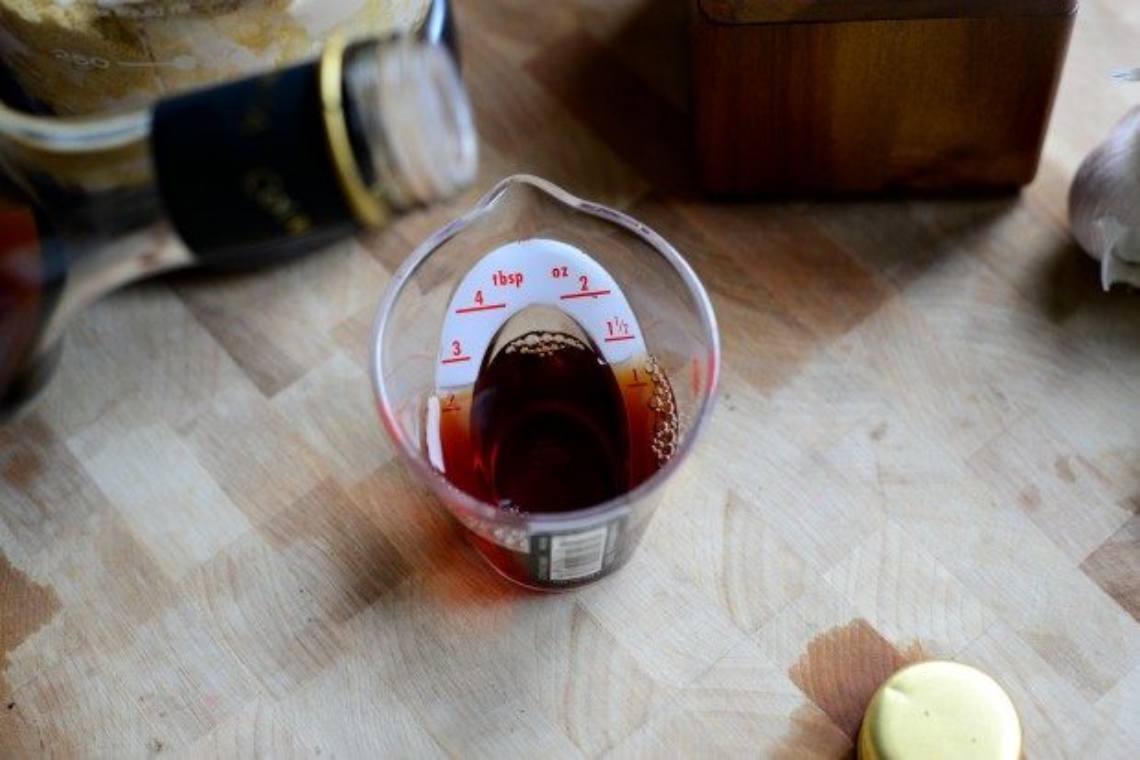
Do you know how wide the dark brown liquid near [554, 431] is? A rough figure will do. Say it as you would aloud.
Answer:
Two inches.
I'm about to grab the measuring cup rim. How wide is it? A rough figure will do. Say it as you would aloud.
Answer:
Two inches.
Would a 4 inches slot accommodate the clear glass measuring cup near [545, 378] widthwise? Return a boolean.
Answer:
True
